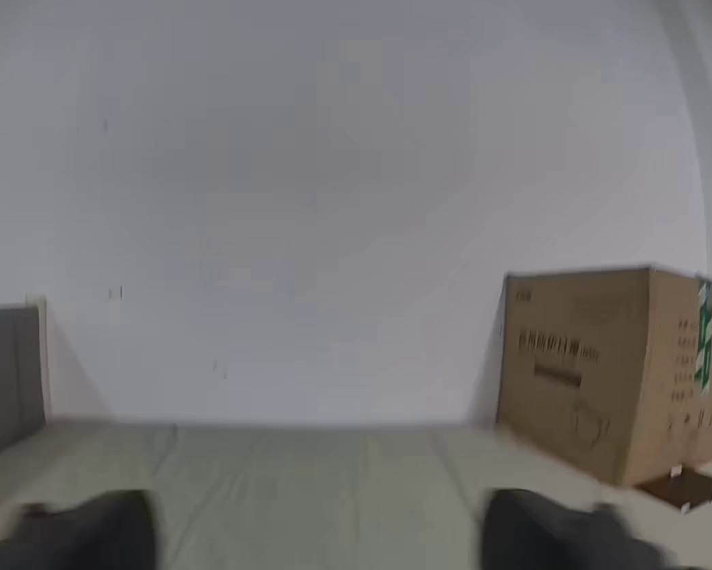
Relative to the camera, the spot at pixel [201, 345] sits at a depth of 107.6 centimeters.
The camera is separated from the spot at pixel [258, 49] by 114.2 centimeters.
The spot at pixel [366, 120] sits 120.8 centimeters from the camera.
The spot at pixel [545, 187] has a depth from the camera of 132.9 centimeters.
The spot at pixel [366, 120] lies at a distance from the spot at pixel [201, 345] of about 88.0 centimeters.
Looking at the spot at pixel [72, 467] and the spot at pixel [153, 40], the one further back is the spot at pixel [153, 40].
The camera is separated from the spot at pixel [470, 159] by 127.7 centimeters.
